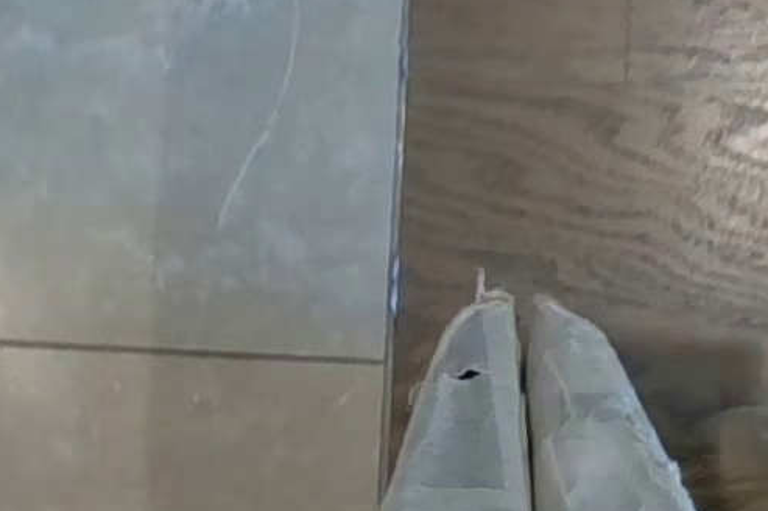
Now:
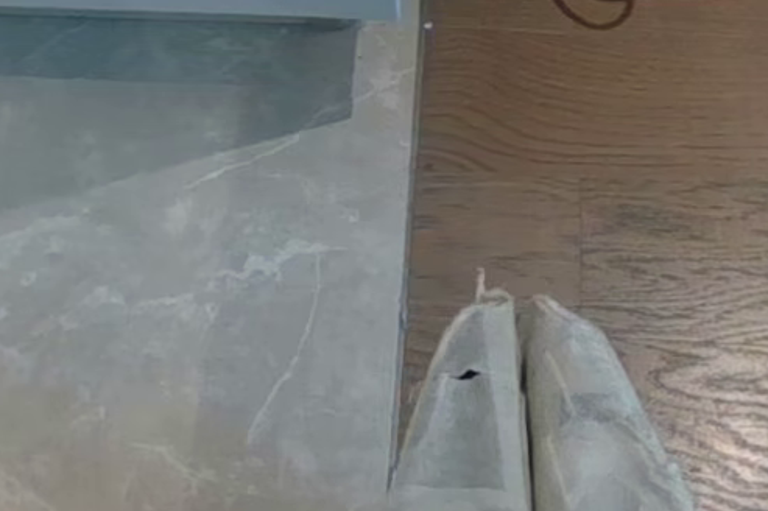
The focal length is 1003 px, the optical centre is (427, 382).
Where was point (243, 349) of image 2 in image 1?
[208, 107]
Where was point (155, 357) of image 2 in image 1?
[100, 119]
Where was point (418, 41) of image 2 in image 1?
out of view
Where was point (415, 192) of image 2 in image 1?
out of view
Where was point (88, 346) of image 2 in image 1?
[17, 106]
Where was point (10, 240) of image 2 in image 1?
out of view
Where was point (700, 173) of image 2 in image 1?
out of view
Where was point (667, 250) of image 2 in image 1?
out of view
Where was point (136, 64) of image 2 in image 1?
out of view
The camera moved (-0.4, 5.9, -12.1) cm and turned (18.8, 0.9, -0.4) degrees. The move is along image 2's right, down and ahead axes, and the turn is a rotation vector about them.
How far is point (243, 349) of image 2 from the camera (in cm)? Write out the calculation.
Same point in image 1: (208, 107)
Lens distortion: small
With the camera's turn undone = (208, 107) rotated by (-18.8, -0.9, 0.4) degrees = (200, 441)
Shift in y = 441 - 349 = 92 px
Pixels from centre = 441 - 382 = 59 px
Depth = (focal length * move down - pixels from centre * move ahead) / shift = (1003 * 5.9 - 59 * (-12.1)) / 92 = (5917.7 - (-713.9)) / 92 = 6631.6 / 92 = 72.1 cm
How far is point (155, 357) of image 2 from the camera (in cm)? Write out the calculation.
Same point in image 1: (100, 119)
Lens distortion: small
With the camera's turn undone = (100, 119) rotated by (-18.8, -0.9, 0.4) degrees = (93, 451)
Shift in y = 451 - 357 = 94 px
Pixels from centre = 451 - 382 = 69 px
Depth = (focal length * move down - pixels from centre * move ahead) / shift = (1003 * 5.9 - 69 * (-12.1)) / 94 = (5917.7 - (-834.9)) / 94 = 6752.6 / 94 = 71.8 cm
